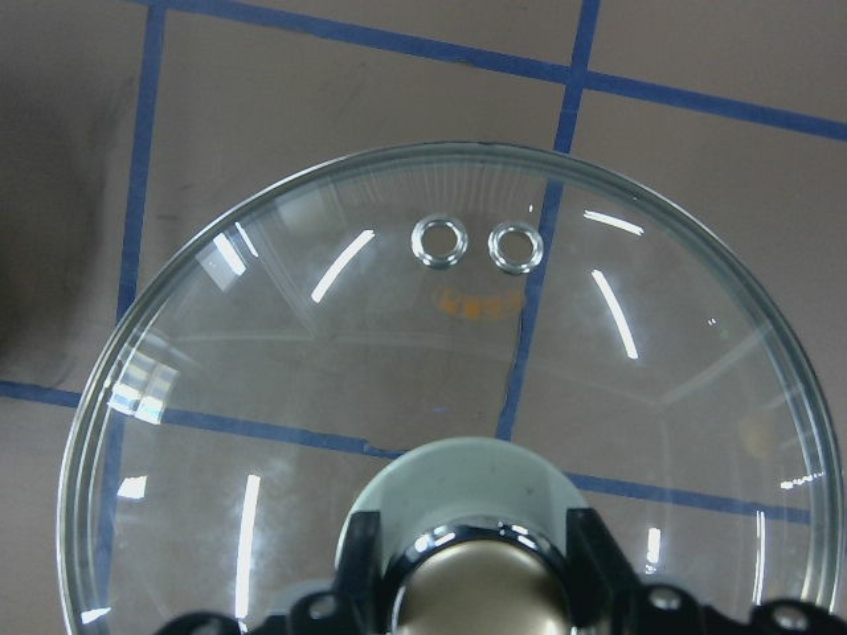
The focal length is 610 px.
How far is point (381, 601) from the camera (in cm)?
13.0
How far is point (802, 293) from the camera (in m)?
0.368
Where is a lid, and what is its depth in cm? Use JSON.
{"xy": [490, 336], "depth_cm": 33.7}
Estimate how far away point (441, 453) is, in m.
0.153
